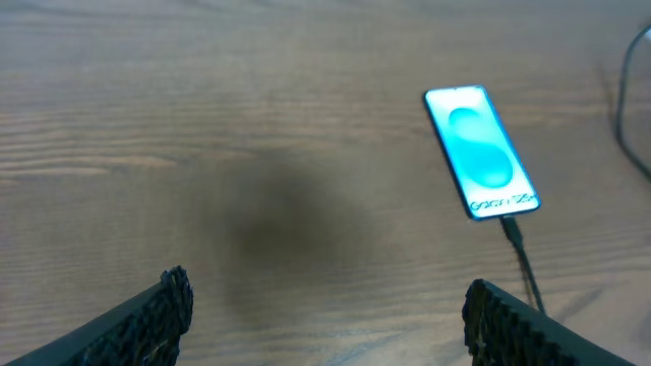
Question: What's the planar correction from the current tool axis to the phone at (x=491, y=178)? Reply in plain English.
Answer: It's 16.4 cm to the right and 6.8 cm down.

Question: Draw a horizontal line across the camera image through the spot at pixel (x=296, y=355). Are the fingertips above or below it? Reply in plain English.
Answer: In the camera image, the fingertips are above the spot at pixel (x=296, y=355).

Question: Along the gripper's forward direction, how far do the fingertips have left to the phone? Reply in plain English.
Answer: I'd say 22.8 cm.

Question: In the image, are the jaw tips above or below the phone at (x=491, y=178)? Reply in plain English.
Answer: The jaw tips appear below the phone at (x=491, y=178) in the image.

